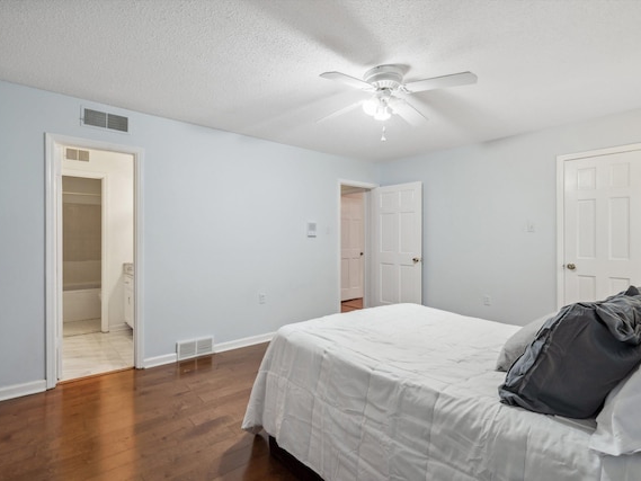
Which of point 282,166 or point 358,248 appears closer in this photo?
point 282,166

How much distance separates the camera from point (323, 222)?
467 cm

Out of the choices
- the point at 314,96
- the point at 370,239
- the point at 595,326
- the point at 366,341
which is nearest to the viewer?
the point at 595,326

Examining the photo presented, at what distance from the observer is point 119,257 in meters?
4.48

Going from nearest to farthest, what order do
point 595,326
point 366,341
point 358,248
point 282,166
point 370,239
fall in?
point 595,326 → point 366,341 → point 282,166 → point 370,239 → point 358,248

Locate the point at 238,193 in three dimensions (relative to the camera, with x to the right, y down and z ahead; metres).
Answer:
(-0.95, -0.54, 3.80)

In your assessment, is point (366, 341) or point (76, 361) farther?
point (76, 361)

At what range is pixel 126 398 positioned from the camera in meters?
2.55

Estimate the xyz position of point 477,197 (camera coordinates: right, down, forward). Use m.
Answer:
(1.95, -0.54, 4.25)

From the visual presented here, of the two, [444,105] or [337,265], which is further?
[337,265]

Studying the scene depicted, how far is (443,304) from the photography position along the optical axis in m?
4.56

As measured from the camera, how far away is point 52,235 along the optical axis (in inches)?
105

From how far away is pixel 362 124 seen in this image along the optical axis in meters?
3.52

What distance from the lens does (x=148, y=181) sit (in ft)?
10.4

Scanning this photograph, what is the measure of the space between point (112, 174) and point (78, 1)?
3228mm

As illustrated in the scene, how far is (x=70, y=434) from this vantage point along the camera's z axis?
2.06 meters

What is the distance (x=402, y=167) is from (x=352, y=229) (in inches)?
85.1

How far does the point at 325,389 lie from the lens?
1653 mm

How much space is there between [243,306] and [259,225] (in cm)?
98

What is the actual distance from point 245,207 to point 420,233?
8.02 feet

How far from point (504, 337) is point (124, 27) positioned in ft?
9.39

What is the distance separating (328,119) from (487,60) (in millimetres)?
1510

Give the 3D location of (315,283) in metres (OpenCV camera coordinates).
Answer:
(-0.07, 0.59, 4.57)
